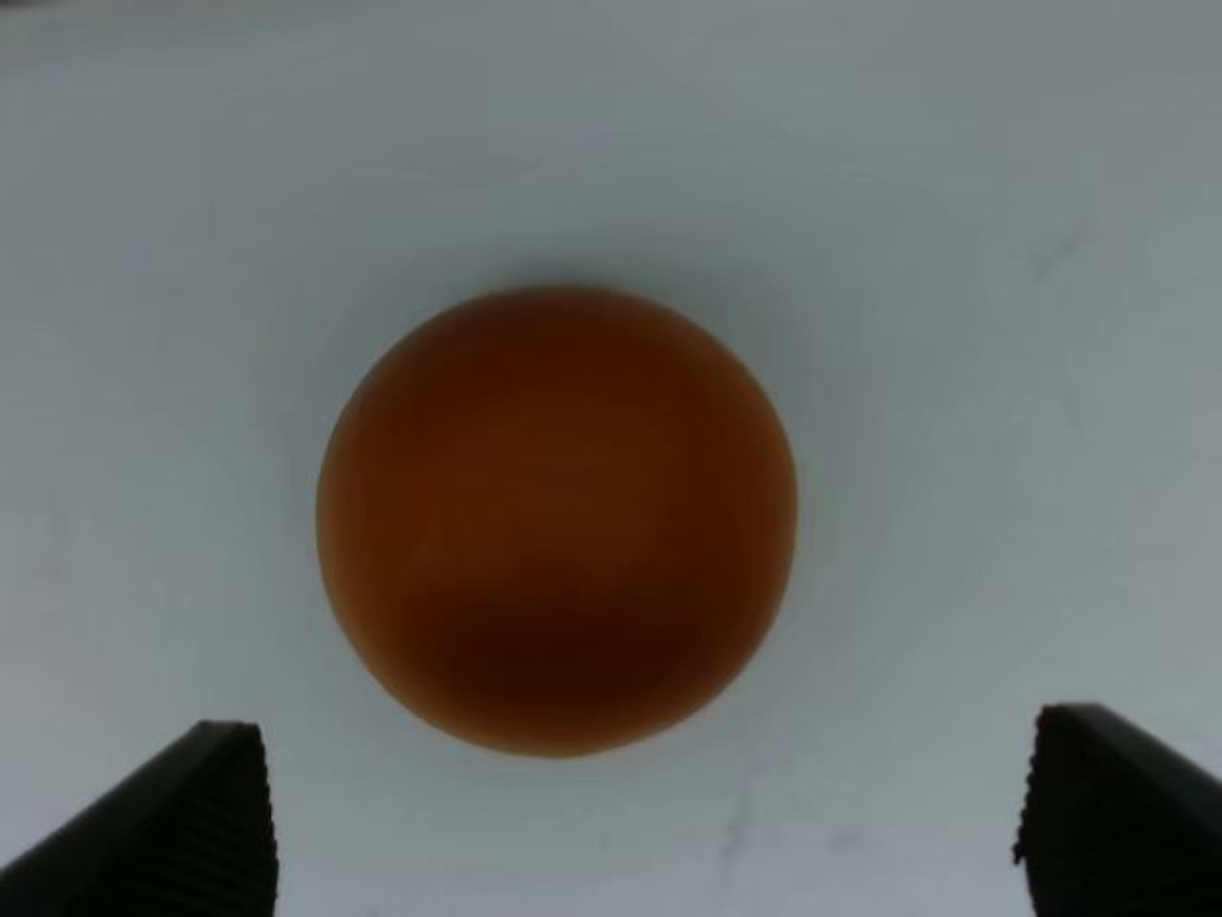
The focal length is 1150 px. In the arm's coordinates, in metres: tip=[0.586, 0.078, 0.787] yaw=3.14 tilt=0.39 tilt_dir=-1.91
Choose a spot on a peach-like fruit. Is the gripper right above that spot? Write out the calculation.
Peach-like fruit: at (558, 516)
Going straight down, the gripper lands at: (595, 651)
Error right in the picture ~ -0.009 m
Error up in the picture ~ 0.024 m
Picture right, in the arm's axes = (cos(yaw), sin(yaw)) = (cos(3.14), sin(3.14)) = (-1.000, 0.002)
Picture up, in the arm's axes = (-sin(yaw), cos(yaw)) = (-0.002, -1.000)
Move = error right * picture right + error up * picture up = -0.009 * (-1.000, 0.002) + 0.024 * (-0.002, -1.000) = (0.009, -0.024) m
Target = tip + move = (0.586, 0.078) + (0.009, -0.024) = (0.595, 0.054) m
Distance to move = sqrt(0.009**2 + (-0.024)**2) = 0.026 m
Lined up (within 0.02 m)? 0.026 >= 0.02, so no
